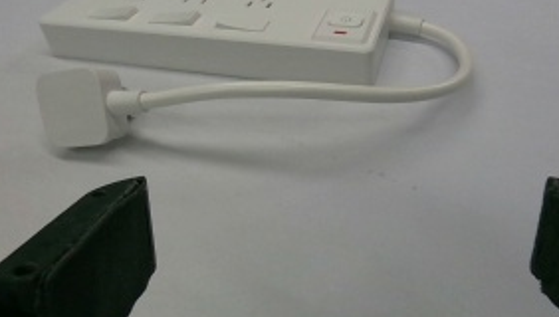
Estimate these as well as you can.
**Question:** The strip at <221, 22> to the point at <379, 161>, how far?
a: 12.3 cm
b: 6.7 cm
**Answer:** a

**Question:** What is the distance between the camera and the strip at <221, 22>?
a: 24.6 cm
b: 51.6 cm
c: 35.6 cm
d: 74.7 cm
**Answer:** a

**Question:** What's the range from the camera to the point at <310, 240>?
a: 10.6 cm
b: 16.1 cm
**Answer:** b

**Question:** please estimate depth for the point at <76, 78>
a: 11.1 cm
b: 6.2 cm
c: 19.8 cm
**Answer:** c

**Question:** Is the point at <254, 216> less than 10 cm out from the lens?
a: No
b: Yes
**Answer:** a

